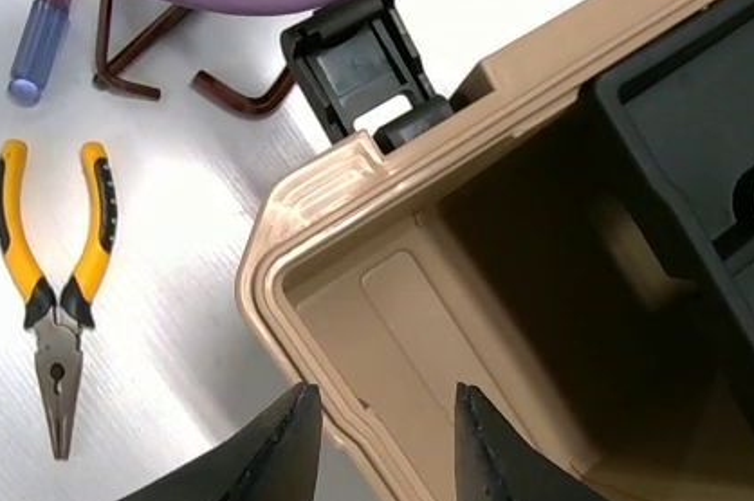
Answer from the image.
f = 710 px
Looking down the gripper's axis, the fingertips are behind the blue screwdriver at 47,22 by 0.270m.
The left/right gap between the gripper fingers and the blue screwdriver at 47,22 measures 0.188m to the left.
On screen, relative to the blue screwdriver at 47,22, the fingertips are lower.
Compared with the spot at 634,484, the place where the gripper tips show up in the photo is higher.
